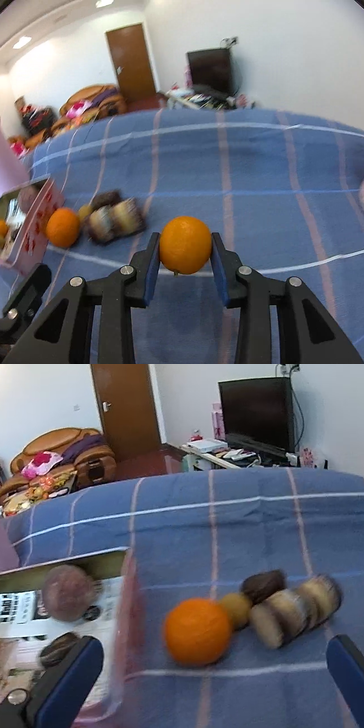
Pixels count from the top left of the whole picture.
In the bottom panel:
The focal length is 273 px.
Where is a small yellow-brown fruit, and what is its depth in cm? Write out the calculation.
Pixel: (237, 608)
Edges: (229, 593), (246, 624)
Size in pixels = sqrt((246 - 229)^2 + (624 - 593)^2) = 35 px
Physical size: about 2.6 cm
Distance from the camera = focal length * physical size / size in pixels = 273 * 2.6 / 35 = 20.3 cm
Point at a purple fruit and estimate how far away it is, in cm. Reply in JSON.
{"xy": [69, 586], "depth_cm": 20.0}
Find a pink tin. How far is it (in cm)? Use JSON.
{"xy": [127, 657], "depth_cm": 15.5}
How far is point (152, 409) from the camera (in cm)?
367.0
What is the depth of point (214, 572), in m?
0.255
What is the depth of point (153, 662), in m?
0.185
